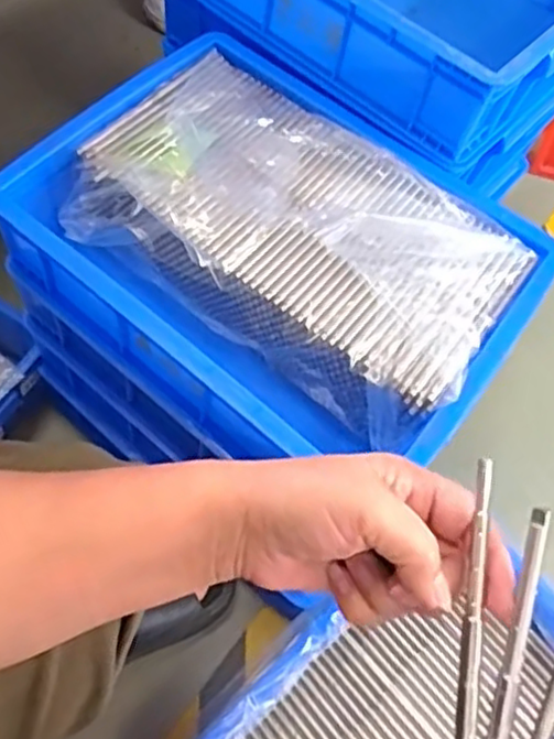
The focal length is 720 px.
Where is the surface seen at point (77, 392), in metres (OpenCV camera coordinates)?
(-0.232, 0.025, 0.843)

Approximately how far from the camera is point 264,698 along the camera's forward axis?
73.7 cm

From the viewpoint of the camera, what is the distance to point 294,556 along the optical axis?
354 millimetres

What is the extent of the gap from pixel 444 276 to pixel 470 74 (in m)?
0.17

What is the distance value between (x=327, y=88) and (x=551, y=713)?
55.6 cm

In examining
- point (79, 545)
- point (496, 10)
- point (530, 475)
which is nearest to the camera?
point (79, 545)

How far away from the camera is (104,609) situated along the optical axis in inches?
14.40

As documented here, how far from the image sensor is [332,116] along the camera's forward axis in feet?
2.22

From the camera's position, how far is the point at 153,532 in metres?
0.35

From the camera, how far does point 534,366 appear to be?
1056 millimetres

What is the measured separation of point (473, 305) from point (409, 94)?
205 mm

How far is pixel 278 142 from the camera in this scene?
2.078ft

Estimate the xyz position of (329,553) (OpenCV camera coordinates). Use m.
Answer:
(0.023, 0.081, 0.346)

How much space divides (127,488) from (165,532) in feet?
0.09

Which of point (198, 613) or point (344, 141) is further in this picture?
point (198, 613)

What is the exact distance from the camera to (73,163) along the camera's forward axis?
62.1cm

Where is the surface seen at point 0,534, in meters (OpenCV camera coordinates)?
(-0.127, 0.074, 0.342)

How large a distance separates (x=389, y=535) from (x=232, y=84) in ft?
1.63

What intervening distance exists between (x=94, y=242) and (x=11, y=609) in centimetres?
36.1

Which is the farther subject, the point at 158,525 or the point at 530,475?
the point at 530,475

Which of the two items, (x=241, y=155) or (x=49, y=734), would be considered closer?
(x=49, y=734)

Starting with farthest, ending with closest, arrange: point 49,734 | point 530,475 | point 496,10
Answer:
point 530,475 → point 496,10 → point 49,734

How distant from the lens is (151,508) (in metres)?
0.35
